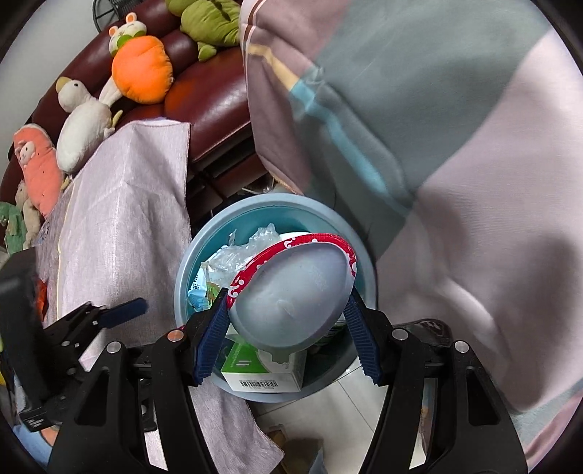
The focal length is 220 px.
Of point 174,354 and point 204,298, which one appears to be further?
point 204,298

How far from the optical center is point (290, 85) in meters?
0.174

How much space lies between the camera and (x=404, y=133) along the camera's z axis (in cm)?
8.4

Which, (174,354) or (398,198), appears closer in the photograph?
(174,354)

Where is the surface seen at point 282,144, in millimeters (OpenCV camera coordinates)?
(-8, -130, 305)

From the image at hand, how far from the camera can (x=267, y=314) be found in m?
0.104

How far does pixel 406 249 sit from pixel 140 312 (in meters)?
0.237

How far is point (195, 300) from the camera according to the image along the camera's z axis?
24.7cm

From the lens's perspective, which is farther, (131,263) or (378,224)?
(131,263)

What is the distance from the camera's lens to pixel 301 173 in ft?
1.046

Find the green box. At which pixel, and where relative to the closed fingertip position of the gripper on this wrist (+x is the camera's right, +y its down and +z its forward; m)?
[262,368], offset (-0.025, 0.085, 0.047)

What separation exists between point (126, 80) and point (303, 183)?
81.7 cm

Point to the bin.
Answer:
(270, 198)

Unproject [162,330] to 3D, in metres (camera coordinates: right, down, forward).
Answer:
(-0.152, 0.115, 0.222)

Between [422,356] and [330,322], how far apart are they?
51 millimetres

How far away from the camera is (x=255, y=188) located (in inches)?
30.83

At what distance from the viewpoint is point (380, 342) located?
7.2cm

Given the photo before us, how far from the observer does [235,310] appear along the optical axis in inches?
4.09

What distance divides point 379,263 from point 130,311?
24.3 cm
